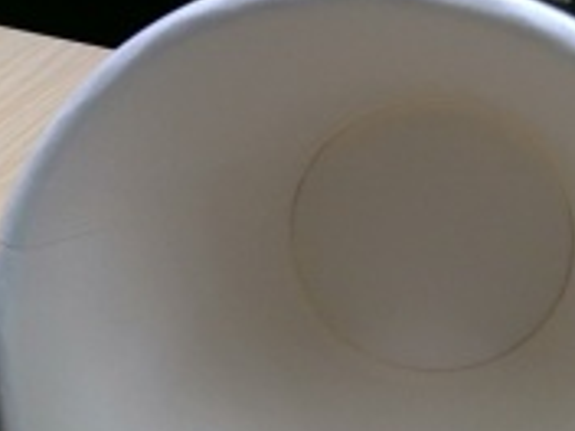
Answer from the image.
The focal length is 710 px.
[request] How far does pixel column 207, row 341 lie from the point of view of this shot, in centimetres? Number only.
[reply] 11.0
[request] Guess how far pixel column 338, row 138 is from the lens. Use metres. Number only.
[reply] 0.089
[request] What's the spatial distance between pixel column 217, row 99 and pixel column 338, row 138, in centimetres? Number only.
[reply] 2.0
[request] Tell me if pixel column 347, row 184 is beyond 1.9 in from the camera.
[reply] Yes.
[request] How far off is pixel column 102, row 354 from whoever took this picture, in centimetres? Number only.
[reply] 9.6
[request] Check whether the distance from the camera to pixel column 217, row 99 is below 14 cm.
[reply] Yes.
